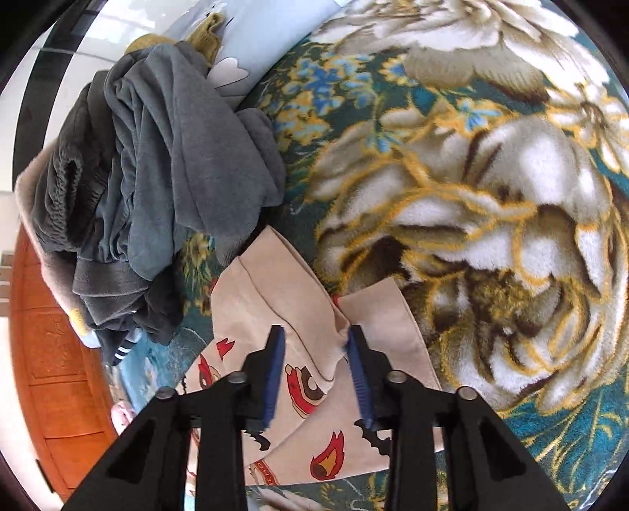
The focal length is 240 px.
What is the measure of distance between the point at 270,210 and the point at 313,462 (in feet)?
0.567

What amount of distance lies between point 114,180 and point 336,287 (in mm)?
245

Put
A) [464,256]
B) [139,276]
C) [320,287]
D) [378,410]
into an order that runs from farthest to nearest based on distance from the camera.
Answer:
1. [139,276]
2. [320,287]
3. [464,256]
4. [378,410]

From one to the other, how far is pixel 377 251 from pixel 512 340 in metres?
0.077

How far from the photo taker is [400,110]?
0.103 metres

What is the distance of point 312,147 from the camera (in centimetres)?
13.4

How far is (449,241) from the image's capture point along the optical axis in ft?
0.303

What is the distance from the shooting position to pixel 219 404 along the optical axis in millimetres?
60

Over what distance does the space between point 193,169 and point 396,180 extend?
0.380 feet

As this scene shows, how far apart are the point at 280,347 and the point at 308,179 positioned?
0.095m

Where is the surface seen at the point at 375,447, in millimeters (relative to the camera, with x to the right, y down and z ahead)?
(34, 98, 103)

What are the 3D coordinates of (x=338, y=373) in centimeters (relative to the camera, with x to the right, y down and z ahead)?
(1.3, 5.5, 11.8)

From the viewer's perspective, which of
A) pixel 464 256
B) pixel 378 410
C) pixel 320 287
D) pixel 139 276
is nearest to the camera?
pixel 378 410

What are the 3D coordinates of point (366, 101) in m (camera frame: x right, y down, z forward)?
(0.032, -0.099, 0.114)

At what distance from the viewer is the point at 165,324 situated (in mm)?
228

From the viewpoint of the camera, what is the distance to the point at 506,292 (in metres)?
0.077

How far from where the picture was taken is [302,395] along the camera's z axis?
125 mm

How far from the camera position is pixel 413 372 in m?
0.097

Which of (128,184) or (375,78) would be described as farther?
(128,184)

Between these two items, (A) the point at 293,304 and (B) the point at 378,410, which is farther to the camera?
(A) the point at 293,304

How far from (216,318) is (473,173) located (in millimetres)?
178

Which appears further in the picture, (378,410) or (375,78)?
(375,78)

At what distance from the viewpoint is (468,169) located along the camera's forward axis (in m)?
0.086
